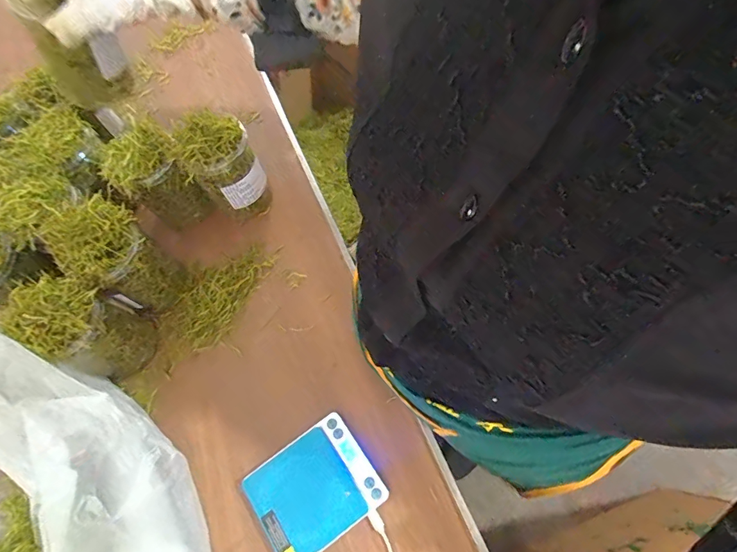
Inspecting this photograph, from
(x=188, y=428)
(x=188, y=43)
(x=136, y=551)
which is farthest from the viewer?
(x=188, y=43)

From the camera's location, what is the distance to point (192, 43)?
72.9 centimetres

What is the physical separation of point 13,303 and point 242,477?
0.293 metres

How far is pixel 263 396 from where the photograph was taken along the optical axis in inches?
19.41

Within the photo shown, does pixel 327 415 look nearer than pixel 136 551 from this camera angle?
No

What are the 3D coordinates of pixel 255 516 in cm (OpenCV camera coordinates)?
(-12.0, 25.4, 43.7)

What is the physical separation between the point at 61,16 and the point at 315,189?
0.323 m

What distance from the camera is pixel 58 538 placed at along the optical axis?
0.342m

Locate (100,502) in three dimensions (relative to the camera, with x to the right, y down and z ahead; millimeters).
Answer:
(-226, 192, 349)

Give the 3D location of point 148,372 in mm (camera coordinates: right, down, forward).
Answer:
(-276, 121, 519)

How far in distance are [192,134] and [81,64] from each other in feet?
0.425

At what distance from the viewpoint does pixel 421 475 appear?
0.444 m

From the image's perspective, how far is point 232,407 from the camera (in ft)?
1.618

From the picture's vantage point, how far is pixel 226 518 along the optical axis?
45.0 cm

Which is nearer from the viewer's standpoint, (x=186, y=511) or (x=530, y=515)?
(x=186, y=511)

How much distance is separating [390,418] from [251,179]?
0.340 metres

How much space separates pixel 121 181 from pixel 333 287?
10.86 inches

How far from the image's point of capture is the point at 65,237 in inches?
17.14

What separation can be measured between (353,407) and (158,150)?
37.6 centimetres

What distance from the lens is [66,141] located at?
50.0 cm

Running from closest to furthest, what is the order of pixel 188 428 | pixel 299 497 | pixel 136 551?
pixel 136 551 → pixel 299 497 → pixel 188 428

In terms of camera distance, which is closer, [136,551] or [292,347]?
[136,551]

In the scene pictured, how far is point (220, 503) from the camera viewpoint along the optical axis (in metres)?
0.457
